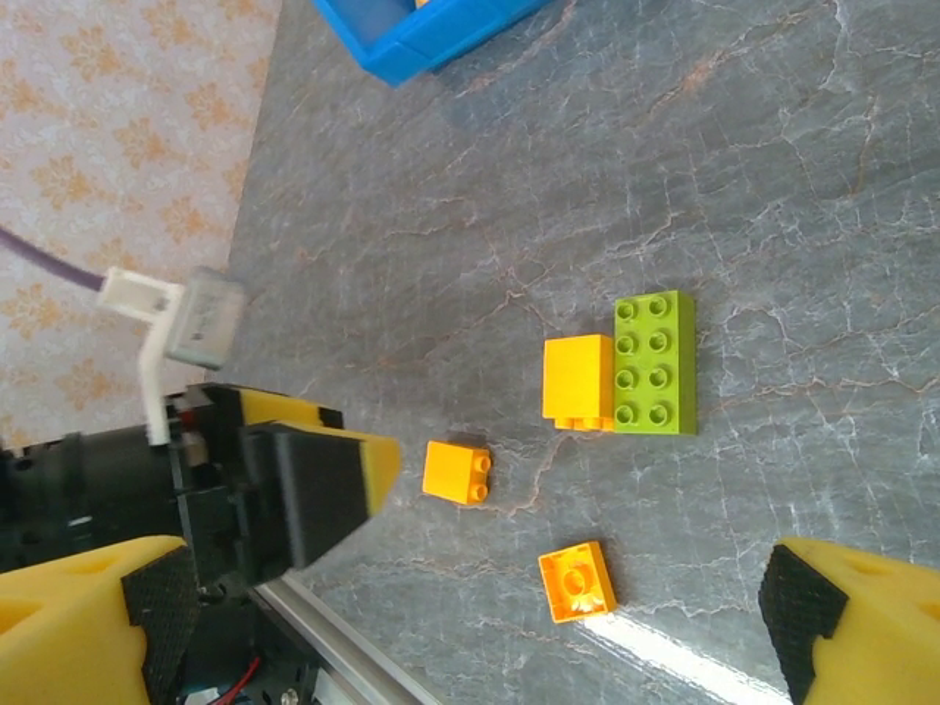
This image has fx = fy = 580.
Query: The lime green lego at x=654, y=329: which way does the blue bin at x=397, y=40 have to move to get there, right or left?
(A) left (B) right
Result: B
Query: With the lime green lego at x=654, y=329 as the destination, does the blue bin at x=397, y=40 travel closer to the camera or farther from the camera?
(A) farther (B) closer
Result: B
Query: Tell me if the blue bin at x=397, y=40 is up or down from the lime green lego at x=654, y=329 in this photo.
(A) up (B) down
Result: A
